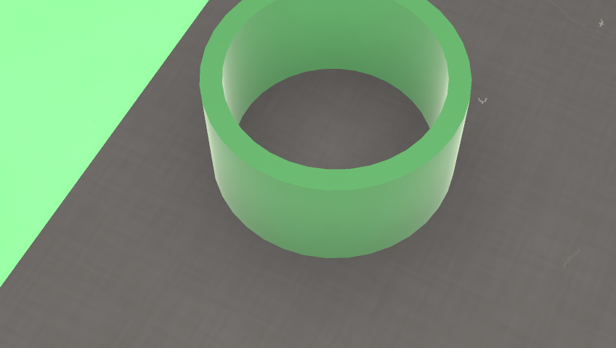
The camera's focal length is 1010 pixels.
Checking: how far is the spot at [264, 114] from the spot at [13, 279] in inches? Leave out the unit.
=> 4.4
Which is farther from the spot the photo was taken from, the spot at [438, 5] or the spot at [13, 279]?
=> spot at [438, 5]
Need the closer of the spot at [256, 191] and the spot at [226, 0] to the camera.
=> spot at [256, 191]
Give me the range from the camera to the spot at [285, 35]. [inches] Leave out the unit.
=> 14.7
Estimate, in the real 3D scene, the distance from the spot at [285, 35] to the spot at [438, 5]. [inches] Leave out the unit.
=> 3.0
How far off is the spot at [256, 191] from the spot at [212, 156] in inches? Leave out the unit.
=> 1.3
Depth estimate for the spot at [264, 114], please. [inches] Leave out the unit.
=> 15.3
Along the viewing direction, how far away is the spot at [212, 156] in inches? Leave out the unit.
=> 14.0
